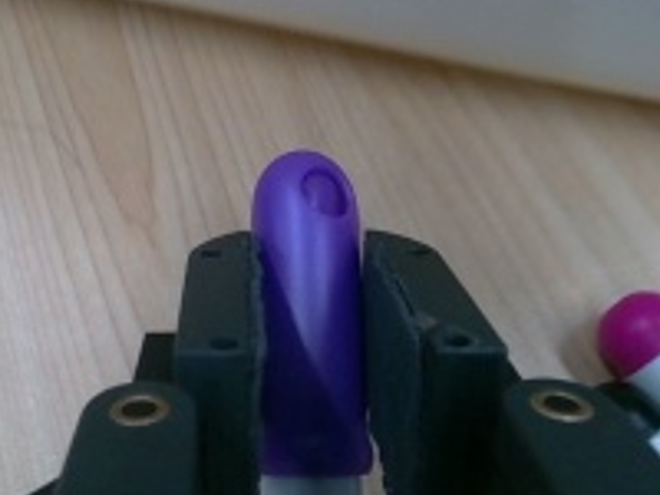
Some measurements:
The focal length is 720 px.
**Question:** I'd like to know the distance between the point at (658, 189) and the point at (460, 173).
A: 0.038 m B: 0.021 m
**Answer:** A

**Question:** Estimate how far from the lens the point at (546, 381) is.
A: 0.155 m B: 0.687 m C: 0.074 m D: 0.327 m
**Answer:** C

**Question:** How far back from the lens is the purple-capped marker at (311, 292)?
A: 0.047 m B: 0.023 m C: 0.095 m D: 0.012 m
**Answer:** C

**Question:** I'd like the distance from the camera to the point at (628, 97).
A: 0.220 m B: 0.155 m
**Answer:** B

**Question:** Taking 0.06 m as the threshold, is the point at (579, 288) beyond it from the camera?
A: Yes B: No
**Answer:** A

